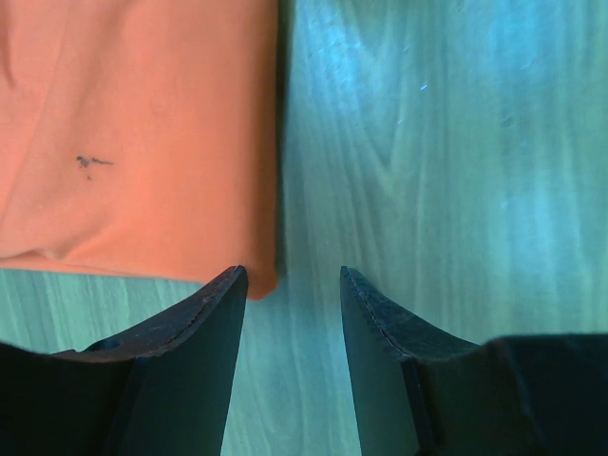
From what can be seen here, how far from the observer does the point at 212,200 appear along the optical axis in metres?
0.157

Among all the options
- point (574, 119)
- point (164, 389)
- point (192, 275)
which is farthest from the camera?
point (192, 275)

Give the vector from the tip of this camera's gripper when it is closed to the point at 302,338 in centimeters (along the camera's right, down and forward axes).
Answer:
(0.4, 3.3, 2.6)

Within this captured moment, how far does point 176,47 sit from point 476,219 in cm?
13.9

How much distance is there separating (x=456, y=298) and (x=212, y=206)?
0.109 meters

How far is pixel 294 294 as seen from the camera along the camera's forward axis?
6.78 inches

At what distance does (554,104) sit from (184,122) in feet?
0.467

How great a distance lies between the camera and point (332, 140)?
15.6 cm

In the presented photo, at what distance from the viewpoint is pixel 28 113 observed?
0.585 ft

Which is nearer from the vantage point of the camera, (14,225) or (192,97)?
(192,97)

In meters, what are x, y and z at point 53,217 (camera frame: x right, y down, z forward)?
(-0.121, -0.008, 0.176)

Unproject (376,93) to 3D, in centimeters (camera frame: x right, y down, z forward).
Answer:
(2.8, -5.6, 14.8)

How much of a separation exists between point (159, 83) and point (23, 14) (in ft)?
0.265

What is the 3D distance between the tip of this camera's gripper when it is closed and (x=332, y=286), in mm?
26

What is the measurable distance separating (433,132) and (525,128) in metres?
0.033

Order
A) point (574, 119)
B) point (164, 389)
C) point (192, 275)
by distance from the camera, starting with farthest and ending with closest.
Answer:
point (192, 275) → point (574, 119) → point (164, 389)

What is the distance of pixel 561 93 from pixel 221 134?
12.8 centimetres

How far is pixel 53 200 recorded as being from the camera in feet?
0.572

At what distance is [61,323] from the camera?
212 millimetres

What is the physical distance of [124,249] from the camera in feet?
0.568

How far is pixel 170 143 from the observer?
158mm

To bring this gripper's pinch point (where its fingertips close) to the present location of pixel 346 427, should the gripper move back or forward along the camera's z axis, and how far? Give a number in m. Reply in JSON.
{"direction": "forward", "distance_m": 0.029}

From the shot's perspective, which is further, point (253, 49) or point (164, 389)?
point (253, 49)

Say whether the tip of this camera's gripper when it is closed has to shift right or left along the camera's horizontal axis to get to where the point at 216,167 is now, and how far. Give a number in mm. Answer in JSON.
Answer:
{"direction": "left", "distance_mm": 32}

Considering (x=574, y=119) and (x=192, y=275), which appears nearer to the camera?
(x=574, y=119)

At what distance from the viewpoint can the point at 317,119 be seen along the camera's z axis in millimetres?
155

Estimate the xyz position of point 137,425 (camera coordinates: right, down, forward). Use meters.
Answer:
(-0.028, 0.032, 0.061)
